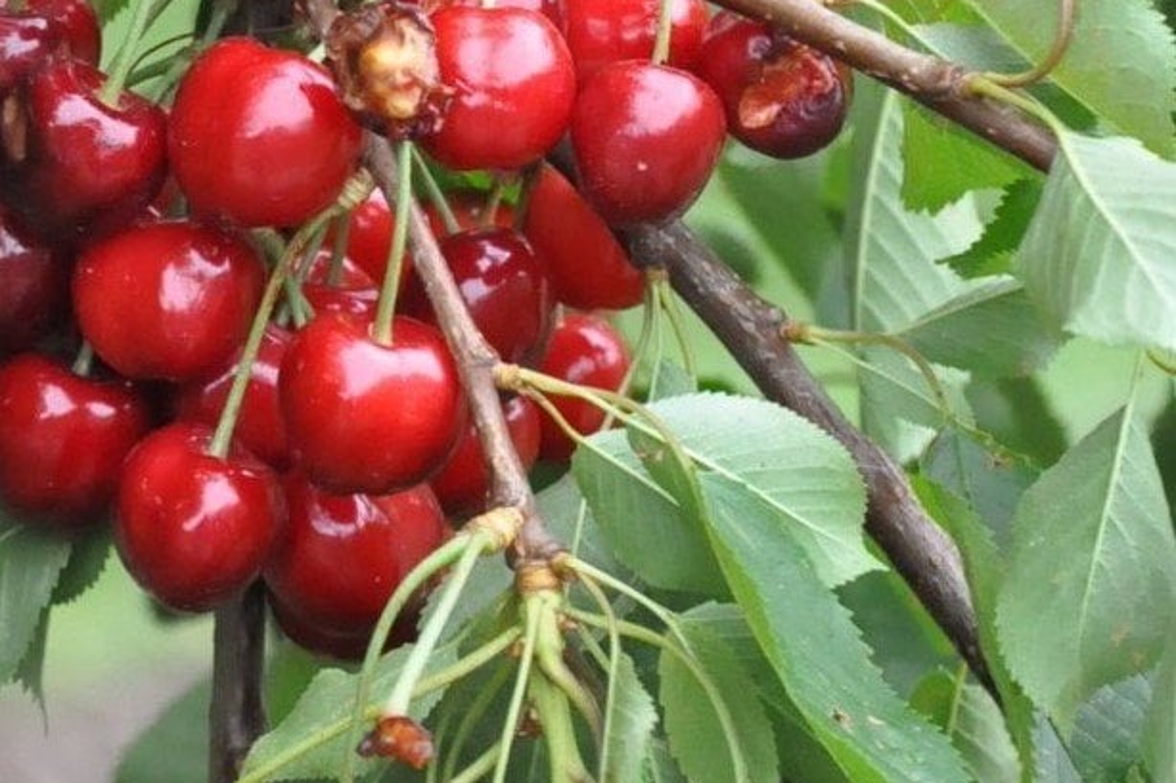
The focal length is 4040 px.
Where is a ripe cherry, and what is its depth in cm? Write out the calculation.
Position in the image: (194, 517)
Opposite edges: (179, 422), (211, 609)
Size in the image = sqrt((211 - 179)^2 + (609 - 422)^2) = 190 px
Real size ≈ 2.2 cm
Depth = focal length * real size / size in the image = 4040 * 2.2 / 190 = 46.8 cm
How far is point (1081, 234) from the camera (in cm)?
44.0
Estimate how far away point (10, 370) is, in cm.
49.2
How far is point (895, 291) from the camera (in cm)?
56.6
